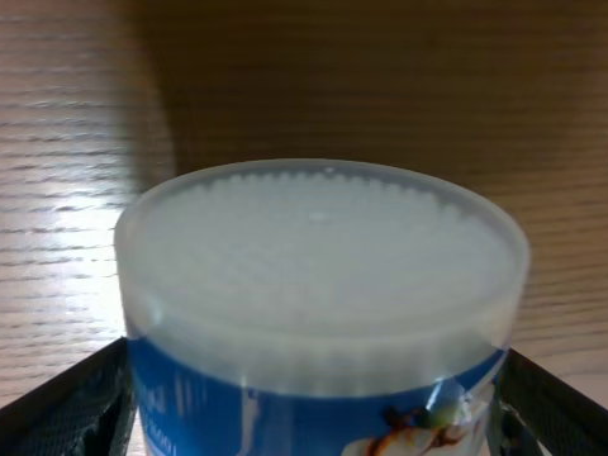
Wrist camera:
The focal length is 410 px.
The distance from the camera to pixel (416, 186) is 126 millimetres.
The photo places pixel (261, 177) at a depth of 116 millimetres.
Pixel (48, 202) sits 108 millimetres from the camera.
Seen from the camera, pixel (4, 65) lies at a depth of 94 millimetres.
